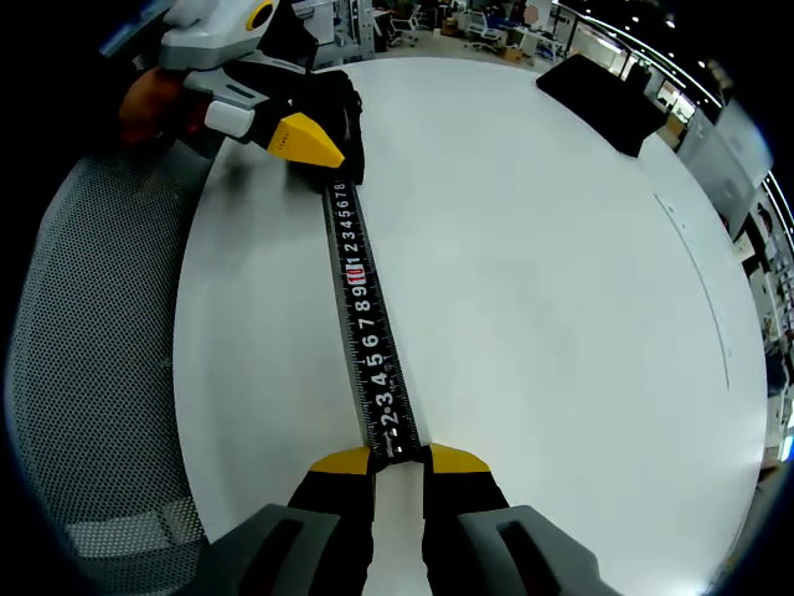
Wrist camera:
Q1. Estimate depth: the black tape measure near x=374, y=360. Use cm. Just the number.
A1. 12.4

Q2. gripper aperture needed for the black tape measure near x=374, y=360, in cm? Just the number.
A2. 2.4

